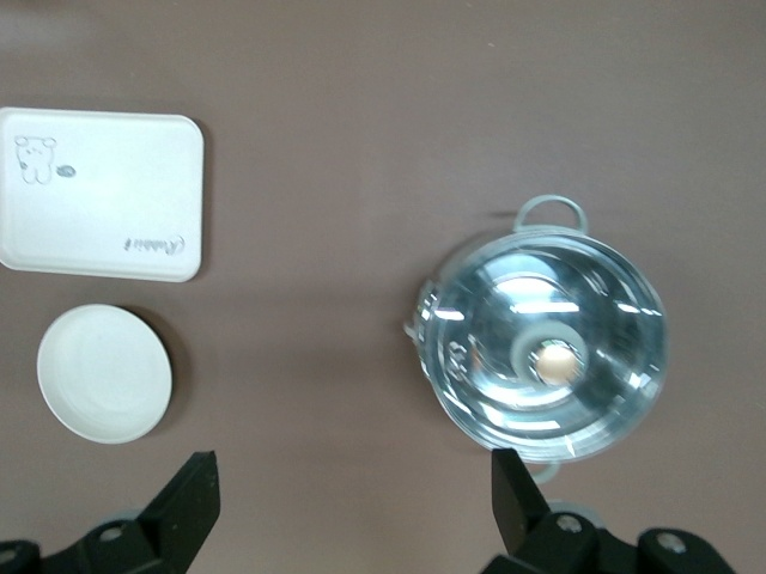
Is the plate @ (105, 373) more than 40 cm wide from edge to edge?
no

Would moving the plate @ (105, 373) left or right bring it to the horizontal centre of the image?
right

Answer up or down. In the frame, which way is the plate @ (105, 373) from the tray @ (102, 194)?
down

